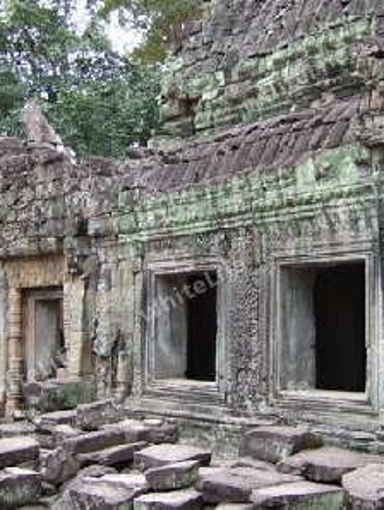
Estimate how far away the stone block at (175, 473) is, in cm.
651.2
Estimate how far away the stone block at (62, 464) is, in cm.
752.0
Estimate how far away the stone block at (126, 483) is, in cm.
670.7
